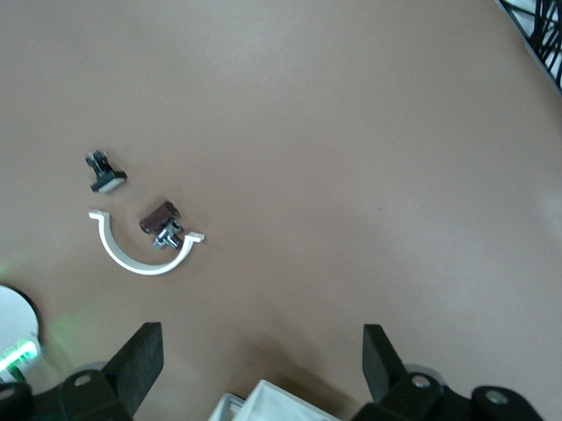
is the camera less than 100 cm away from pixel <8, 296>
yes

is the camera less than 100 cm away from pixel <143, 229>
yes

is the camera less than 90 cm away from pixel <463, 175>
yes

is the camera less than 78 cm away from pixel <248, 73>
yes

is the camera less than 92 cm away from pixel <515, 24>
yes

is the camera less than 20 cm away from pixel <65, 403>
yes

